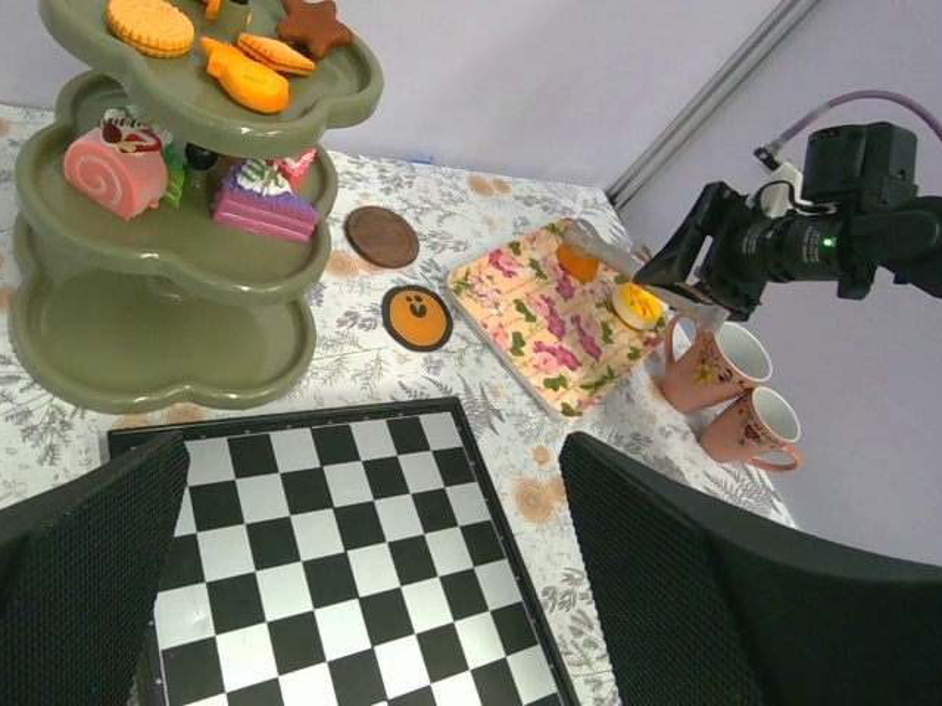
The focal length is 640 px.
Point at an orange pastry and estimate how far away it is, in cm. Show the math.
Position in the image: (267, 50)
Opposite edges: (238, 36), (313, 73)
Span in the image = sqrt((313 - 238)^2 + (73 - 36)^2) = 84 px
Actual span: about 4.9 cm
Distance from the camera = focal length * actual span / span in the image = 640 * 4.9 / 84 = 37.3 cm
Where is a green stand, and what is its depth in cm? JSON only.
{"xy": [159, 312], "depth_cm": 54.6}
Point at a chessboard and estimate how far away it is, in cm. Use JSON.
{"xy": [345, 594], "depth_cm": 46.4}
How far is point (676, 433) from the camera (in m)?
0.748
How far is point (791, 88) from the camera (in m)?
0.799
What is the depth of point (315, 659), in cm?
43.1
